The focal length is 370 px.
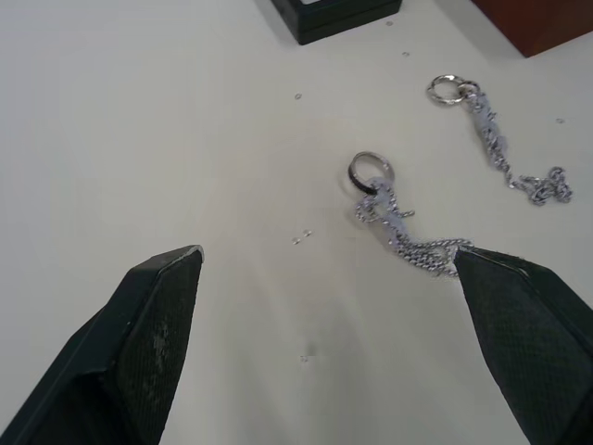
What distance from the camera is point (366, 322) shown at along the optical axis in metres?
0.148

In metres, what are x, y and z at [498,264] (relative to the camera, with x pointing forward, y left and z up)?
(0.080, -0.045, -0.009)

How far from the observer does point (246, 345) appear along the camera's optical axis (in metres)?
0.143

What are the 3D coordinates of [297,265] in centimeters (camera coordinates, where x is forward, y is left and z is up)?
(15.8, -0.1, -1.9)

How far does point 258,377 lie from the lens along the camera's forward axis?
0.455 feet

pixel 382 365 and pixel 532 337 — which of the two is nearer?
pixel 532 337

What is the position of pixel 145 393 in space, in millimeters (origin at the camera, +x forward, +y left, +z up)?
(64, 27, -30)

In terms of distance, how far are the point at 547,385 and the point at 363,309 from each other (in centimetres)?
8.7

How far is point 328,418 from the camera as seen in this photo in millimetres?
133

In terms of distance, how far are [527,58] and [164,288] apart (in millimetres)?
227

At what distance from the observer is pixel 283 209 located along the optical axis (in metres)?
0.168

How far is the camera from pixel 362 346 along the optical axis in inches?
5.66

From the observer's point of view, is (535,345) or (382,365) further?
(382,365)

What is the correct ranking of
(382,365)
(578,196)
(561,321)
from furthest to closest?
(578,196)
(382,365)
(561,321)

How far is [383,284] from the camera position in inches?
6.06

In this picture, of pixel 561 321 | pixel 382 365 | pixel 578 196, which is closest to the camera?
pixel 561 321

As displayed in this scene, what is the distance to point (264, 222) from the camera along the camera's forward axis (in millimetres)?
165

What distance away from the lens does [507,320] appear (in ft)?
0.251

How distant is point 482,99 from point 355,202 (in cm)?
9.2

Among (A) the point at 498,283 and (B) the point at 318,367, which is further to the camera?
(B) the point at 318,367

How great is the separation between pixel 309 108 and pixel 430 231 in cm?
8.7

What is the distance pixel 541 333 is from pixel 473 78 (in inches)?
6.75

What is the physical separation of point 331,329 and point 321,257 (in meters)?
0.031
